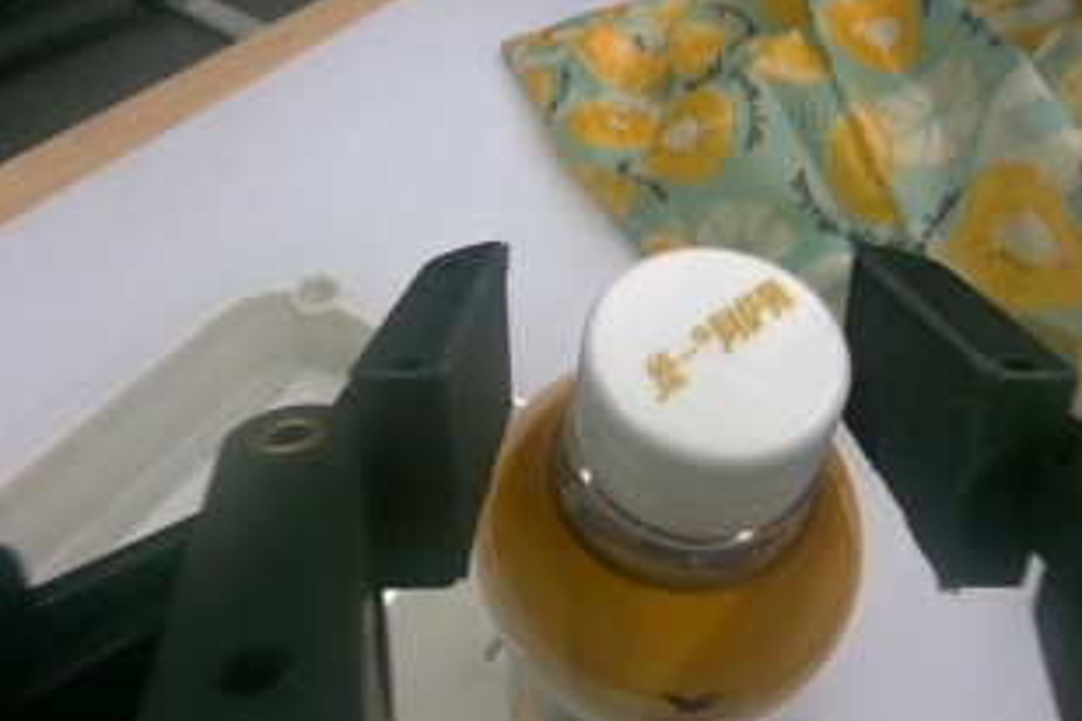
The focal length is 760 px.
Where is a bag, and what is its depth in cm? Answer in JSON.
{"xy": [908, 85], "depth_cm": 26.4}
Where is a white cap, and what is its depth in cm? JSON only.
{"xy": [712, 376], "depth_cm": 7.0}
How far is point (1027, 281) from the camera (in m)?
0.221
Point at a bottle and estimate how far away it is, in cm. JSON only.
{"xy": [670, 526], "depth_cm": 7.4}
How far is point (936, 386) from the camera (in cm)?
8.3
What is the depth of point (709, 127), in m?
0.282
